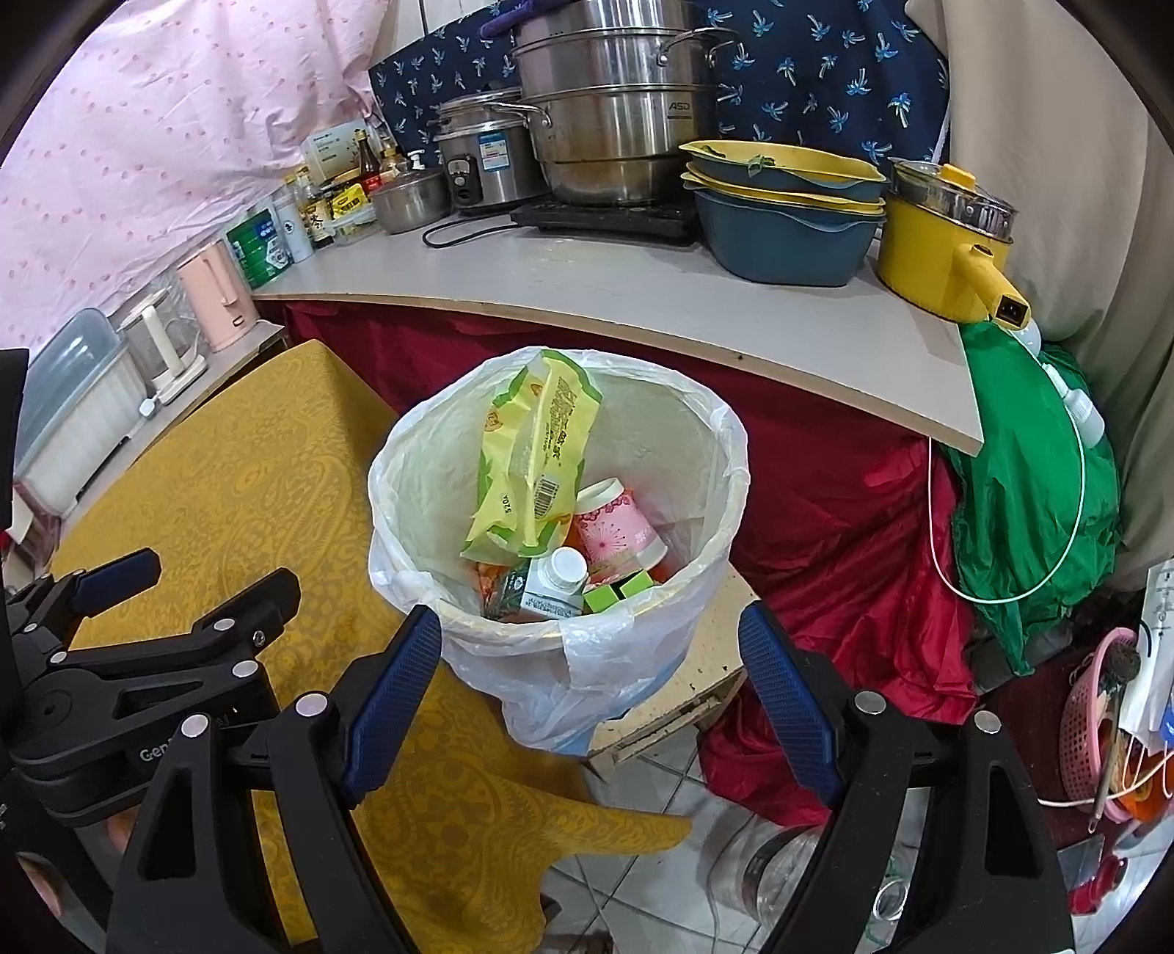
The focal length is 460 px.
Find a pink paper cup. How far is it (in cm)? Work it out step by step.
Pixel: (617, 533)
Opposite edges: (579, 541), (646, 518)
Size in pixels = √((646 - 579)² + (541 - 518)²) = 71 px
Real size ≈ 6.4 cm
Depth = focal length × real size / size in pixels = 460 × 6.4 / 71 = 41.5 cm
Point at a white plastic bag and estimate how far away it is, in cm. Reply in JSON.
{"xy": [705, 456], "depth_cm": 32.6}
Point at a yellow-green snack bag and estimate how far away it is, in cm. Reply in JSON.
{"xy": [540, 448], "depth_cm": 30.3}
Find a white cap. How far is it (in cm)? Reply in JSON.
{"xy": [568, 564], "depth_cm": 31.0}
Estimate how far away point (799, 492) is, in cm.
53.7
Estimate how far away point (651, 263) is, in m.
0.478
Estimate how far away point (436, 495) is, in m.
0.347
